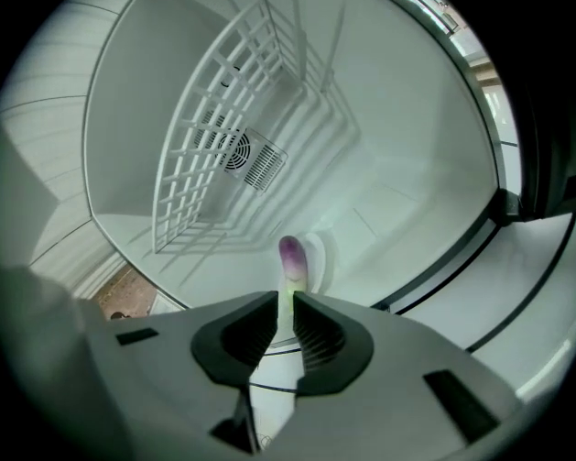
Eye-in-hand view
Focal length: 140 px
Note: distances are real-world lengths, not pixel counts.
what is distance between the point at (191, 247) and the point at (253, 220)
15.0 cm
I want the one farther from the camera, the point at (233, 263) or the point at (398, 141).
The point at (233, 263)
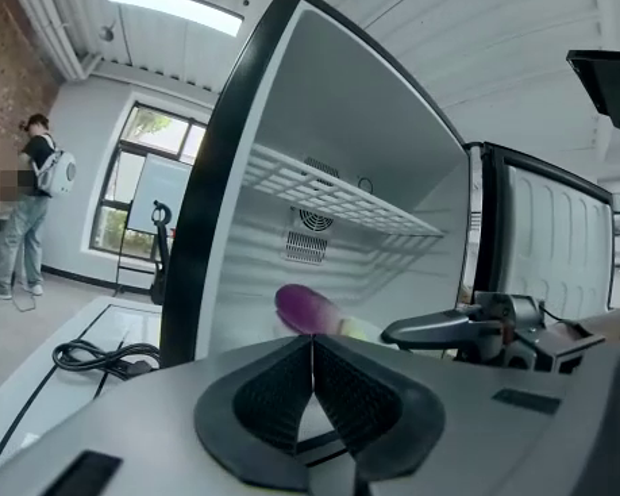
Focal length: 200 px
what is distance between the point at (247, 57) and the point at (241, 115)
5.0 cm
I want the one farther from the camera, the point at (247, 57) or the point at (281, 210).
The point at (281, 210)
